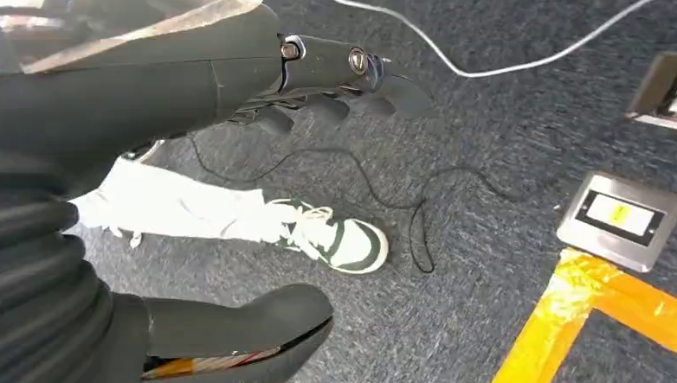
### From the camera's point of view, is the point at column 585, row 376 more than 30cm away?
yes

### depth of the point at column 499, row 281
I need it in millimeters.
565

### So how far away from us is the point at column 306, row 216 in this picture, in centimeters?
68.4

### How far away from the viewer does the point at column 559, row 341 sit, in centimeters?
50.0

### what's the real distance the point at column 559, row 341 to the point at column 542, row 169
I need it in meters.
0.256

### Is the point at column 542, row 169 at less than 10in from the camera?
no

